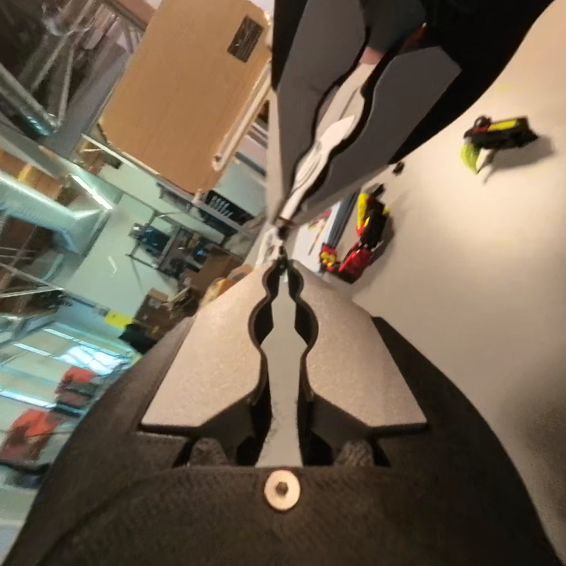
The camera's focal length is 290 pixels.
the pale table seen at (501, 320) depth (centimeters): 14
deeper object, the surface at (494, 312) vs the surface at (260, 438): surface at (260, 438)
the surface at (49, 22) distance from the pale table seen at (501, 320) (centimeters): 378
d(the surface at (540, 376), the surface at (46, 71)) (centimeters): 405
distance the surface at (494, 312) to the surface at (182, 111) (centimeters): 59
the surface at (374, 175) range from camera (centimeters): 14
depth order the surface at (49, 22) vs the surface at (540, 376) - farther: surface at (49, 22)
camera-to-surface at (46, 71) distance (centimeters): 279
